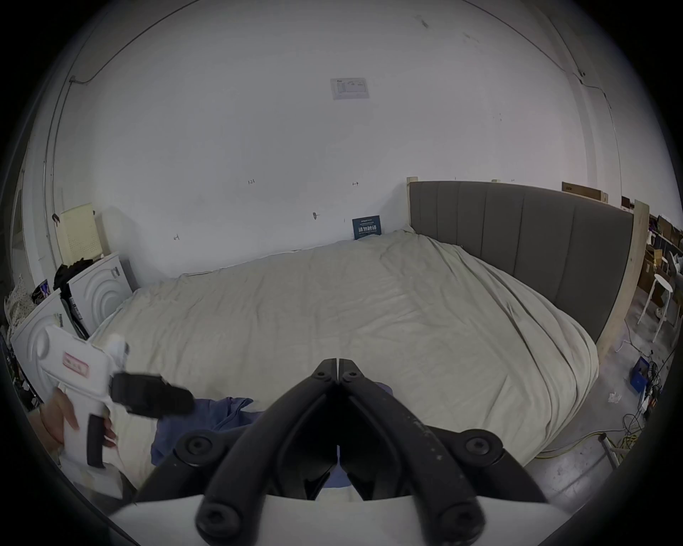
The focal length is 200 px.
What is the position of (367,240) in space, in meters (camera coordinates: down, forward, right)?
(-0.188, 1.125, 0.147)

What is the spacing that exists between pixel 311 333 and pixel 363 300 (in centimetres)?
17.8

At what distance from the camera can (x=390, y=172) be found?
113.8cm

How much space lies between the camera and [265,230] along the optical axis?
45.76 inches

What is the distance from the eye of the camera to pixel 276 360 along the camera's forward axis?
1.317 feet

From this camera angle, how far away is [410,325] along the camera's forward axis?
0.446 meters

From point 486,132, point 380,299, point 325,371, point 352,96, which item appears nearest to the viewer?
point 325,371

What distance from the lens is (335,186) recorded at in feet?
3.705

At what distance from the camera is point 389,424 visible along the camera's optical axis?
0.176 feet

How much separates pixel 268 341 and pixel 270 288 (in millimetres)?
293

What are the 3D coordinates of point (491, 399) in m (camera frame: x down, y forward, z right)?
(0.211, 0.234, 0.252)

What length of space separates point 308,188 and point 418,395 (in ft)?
3.717

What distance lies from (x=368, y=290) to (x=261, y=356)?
354mm

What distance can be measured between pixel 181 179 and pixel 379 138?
1.281 metres

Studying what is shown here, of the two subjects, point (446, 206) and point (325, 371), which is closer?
point (325, 371)

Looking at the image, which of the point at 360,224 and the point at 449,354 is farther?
the point at 360,224

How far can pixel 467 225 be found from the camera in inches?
25.45

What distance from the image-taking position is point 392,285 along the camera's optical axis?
0.613 meters

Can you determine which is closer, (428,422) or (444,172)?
(428,422)

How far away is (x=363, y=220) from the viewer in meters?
1.233

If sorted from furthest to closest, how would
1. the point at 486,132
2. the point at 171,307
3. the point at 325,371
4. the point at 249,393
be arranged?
1. the point at 486,132
2. the point at 171,307
3. the point at 249,393
4. the point at 325,371

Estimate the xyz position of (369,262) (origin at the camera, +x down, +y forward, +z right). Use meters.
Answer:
(-0.045, 0.804, 0.112)

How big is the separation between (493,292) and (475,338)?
7.05 inches
